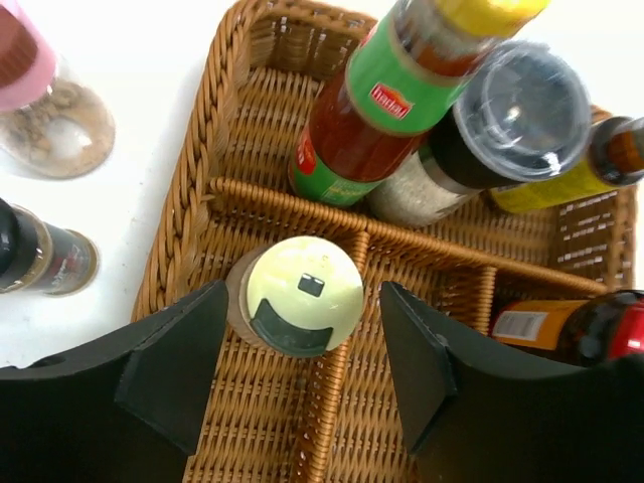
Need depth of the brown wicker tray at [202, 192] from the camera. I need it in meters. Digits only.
0.207

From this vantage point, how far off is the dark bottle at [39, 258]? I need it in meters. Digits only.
0.164

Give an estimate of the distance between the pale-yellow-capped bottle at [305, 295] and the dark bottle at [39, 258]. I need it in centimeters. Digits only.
11.4

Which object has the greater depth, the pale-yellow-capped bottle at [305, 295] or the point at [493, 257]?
point at [493, 257]

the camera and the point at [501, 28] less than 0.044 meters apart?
Nope.

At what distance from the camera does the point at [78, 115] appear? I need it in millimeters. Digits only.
209

